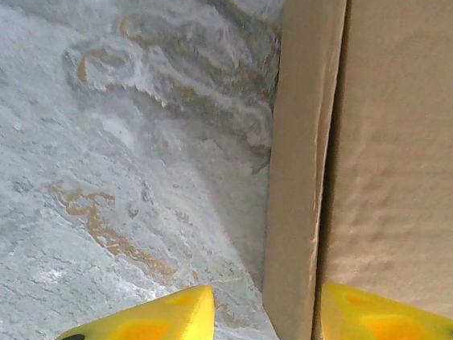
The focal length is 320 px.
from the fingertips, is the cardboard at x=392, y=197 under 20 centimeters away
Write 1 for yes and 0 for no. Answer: 1
